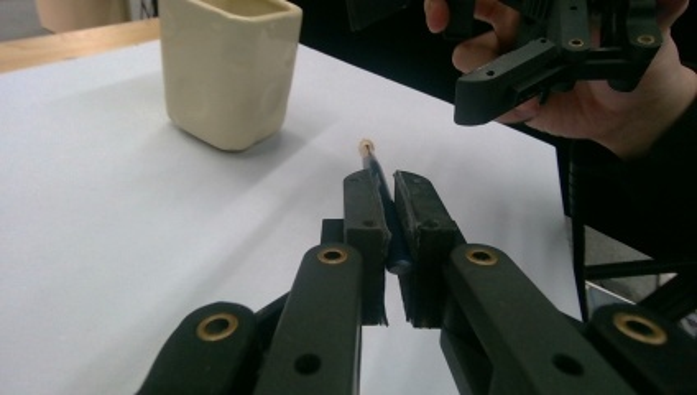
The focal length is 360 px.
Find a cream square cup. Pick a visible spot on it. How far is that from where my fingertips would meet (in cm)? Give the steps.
Where the fingertips would meet: pixel (380, 203), depth ≈ 11.2 cm
Cream square cup: pixel (229, 40), depth ≈ 23.4 cm
Forward = object depth − fingertip depth = 23.4 − 11.2 = 12.2 cm
Right of the fingertips ≈ -8.8 cm
Down from the fingertips ≈ -10.5 cm
Total distance = √(forward² + right² + down²) = √(12.2² + (-8.8)² + (-10.5)²) = 18.3 cm
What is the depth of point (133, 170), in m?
0.255
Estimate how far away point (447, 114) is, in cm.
46.6
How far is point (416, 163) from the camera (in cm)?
35.8
